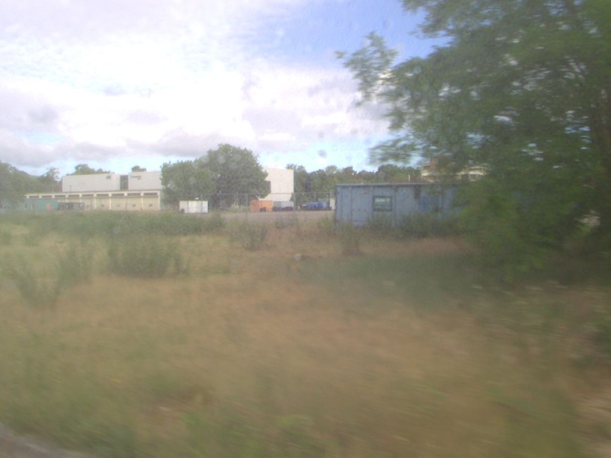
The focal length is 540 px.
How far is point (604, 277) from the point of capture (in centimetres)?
687

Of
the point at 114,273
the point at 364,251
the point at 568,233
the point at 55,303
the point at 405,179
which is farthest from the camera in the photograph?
the point at 405,179

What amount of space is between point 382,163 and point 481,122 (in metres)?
1.38

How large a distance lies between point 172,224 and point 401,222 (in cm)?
865

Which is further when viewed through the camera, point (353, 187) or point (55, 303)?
point (353, 187)

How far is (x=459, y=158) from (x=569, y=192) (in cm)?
173

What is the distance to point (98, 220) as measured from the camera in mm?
21295

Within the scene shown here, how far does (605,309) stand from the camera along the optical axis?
5.51m

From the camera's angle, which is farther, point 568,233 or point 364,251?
point 364,251

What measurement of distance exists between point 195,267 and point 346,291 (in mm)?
4594

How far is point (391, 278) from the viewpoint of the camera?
853cm

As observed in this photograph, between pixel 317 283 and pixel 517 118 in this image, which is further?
pixel 317 283

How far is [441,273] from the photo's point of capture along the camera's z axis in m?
8.53

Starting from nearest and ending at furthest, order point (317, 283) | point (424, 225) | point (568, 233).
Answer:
point (568, 233) < point (317, 283) < point (424, 225)

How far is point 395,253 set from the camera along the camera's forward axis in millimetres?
12294

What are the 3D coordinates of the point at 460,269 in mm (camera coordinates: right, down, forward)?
(2483, 619, 8801)

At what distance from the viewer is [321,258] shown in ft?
39.1

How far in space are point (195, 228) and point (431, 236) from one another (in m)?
8.70

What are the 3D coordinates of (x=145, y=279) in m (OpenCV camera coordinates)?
(-2.98, 0.90, 9.87)

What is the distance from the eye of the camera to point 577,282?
7102 mm

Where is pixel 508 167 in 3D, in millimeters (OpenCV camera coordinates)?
(2303, -677, 6189)

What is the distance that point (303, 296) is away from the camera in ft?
25.6

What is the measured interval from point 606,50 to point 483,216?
187cm
